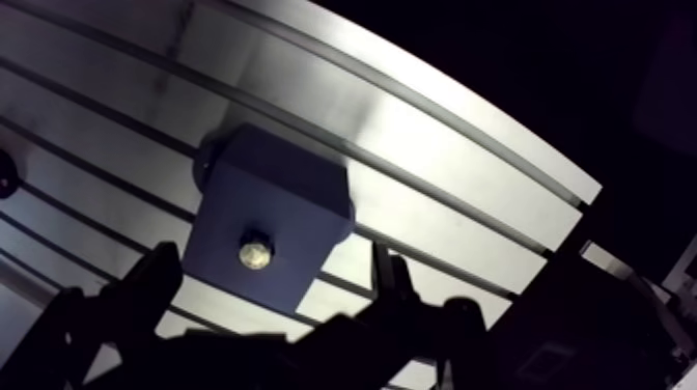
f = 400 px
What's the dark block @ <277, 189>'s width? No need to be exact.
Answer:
73 millimetres
